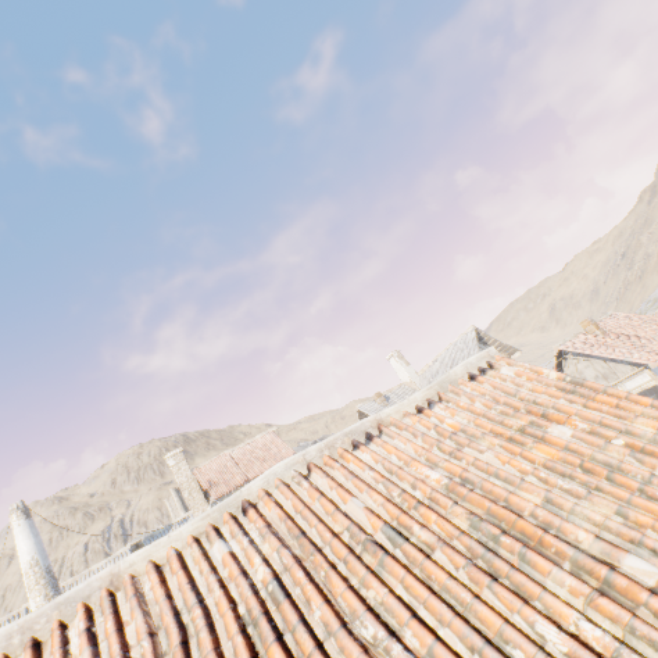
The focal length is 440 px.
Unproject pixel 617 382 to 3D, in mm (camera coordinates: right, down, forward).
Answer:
(13990, 2703, 22593)

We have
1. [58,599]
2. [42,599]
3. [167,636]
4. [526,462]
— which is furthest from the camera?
[42,599]

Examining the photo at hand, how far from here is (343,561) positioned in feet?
11.2

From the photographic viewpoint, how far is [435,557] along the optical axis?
132 inches

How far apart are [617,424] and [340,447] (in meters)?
2.64

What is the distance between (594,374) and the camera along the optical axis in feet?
76.4

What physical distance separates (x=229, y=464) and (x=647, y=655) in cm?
3282

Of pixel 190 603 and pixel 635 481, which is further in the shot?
pixel 635 481

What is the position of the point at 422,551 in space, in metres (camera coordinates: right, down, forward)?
(0.69, 1.68, 3.36)

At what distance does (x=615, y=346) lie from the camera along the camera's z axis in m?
22.8

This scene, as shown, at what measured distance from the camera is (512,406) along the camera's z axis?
494 cm

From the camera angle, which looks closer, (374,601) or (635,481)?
(374,601)

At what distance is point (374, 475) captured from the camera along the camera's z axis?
4229mm

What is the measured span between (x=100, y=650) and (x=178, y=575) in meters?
0.68

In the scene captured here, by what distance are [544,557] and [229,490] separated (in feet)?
99.6

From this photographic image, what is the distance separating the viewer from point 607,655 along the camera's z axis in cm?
259

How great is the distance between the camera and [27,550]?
651 inches

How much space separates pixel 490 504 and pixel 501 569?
0.58 meters

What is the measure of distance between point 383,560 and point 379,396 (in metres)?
28.6

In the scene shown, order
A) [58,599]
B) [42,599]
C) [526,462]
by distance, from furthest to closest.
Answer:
1. [42,599]
2. [526,462]
3. [58,599]

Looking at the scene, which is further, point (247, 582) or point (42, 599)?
point (42, 599)

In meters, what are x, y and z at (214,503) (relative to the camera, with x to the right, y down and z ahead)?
(-7.98, 12.12, 30.09)

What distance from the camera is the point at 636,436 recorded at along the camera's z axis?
4206 millimetres
